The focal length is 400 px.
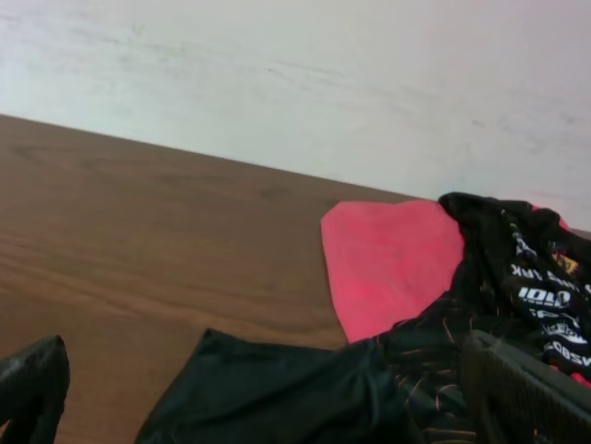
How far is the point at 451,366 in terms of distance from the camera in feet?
1.040

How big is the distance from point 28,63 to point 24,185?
214 mm

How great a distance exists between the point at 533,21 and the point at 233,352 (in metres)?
0.532

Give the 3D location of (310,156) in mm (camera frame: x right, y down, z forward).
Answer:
(21, -96, 588)

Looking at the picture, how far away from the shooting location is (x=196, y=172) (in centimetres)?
53.0

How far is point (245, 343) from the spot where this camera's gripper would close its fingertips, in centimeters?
22.1

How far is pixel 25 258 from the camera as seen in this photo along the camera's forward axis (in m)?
0.325

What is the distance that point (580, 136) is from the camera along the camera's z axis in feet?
1.955

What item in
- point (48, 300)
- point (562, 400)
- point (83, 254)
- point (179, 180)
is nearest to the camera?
point (562, 400)

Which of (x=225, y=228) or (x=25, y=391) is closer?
(x=25, y=391)

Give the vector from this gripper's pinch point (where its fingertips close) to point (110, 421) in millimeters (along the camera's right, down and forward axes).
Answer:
(-103, 86, 137)

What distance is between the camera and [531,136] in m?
0.592

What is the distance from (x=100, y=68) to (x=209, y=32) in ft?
0.526

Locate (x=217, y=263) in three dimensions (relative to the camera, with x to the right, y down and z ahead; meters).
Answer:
(-0.076, 0.040, 0.383)

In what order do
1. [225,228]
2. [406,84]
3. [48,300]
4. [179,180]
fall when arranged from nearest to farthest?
1. [48,300]
2. [225,228]
3. [179,180]
4. [406,84]

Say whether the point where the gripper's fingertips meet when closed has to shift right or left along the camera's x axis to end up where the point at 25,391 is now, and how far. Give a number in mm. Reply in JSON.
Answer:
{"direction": "left", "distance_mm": 45}

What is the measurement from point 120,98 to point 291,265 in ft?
1.148

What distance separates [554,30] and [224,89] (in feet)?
1.386

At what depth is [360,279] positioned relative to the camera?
1.311 ft

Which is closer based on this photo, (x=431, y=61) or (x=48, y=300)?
(x=48, y=300)

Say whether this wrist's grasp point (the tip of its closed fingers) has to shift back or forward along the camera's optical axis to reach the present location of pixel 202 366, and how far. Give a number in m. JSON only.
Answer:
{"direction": "forward", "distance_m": 0.184}

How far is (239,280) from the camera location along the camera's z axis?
368 millimetres

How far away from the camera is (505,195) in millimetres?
639

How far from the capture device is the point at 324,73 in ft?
1.734

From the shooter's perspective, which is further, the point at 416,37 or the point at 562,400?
the point at 416,37

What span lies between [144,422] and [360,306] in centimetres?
20.6

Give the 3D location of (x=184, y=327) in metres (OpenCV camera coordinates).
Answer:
(-0.088, 0.083, 0.307)
